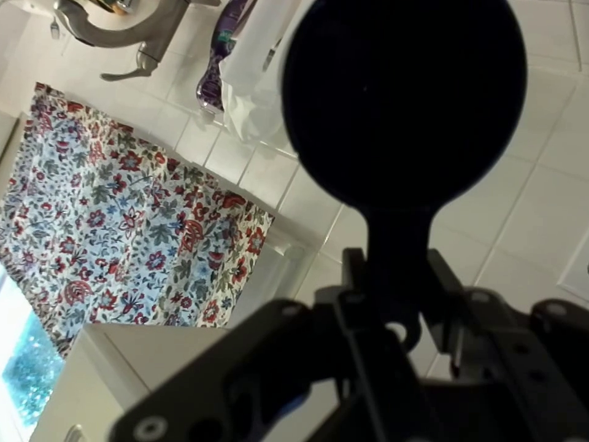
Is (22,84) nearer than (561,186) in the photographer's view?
No

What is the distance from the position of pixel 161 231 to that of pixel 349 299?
2.384ft

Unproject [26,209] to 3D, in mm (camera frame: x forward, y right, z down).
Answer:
(1179, -684, -31)

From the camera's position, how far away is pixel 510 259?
526 mm

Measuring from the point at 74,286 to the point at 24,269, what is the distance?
0.28 m

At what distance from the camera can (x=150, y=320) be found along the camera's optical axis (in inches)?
30.98

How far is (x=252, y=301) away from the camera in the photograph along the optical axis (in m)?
0.72

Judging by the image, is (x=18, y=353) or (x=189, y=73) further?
(x=18, y=353)

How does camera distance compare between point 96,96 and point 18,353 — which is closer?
point 96,96

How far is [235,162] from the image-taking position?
2.751 feet

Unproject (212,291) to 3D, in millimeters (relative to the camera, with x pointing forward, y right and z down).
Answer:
(728, -131, 113)

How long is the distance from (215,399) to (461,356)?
0.233 feet

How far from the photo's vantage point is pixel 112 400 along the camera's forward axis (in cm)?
38.7

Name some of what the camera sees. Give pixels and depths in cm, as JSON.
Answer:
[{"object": "black round scoop", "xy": [404, 97], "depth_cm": 14.1}]

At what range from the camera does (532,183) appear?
0.53 m

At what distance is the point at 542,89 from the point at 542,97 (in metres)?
0.01

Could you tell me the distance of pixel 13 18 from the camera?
152.0cm

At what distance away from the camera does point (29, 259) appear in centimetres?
114.7
